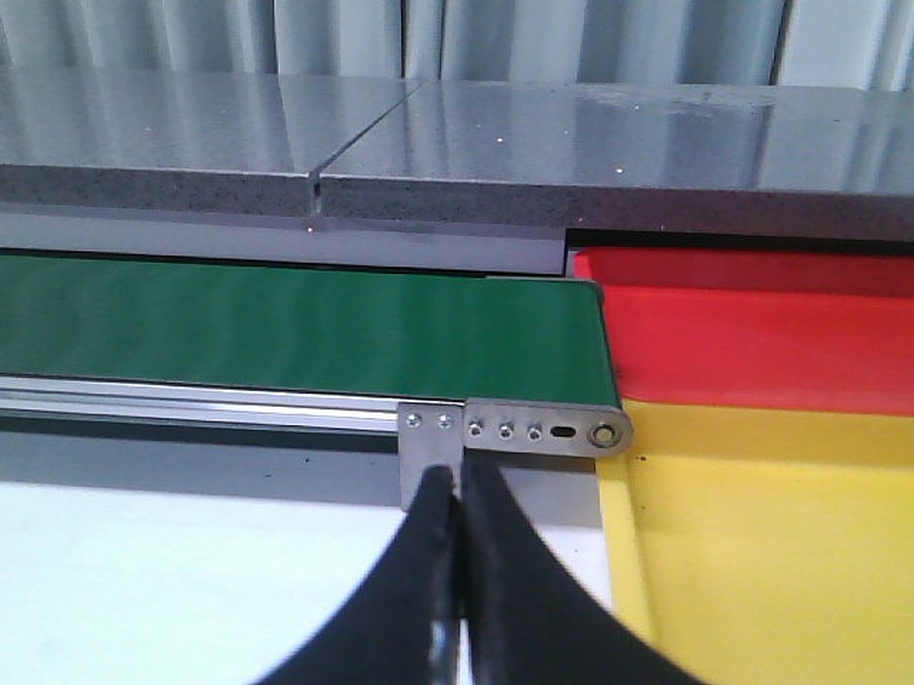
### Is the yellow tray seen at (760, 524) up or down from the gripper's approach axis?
Down

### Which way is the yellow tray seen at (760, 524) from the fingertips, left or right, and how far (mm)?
Right by 152 millimeters

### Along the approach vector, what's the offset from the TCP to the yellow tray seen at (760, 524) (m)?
0.21 meters

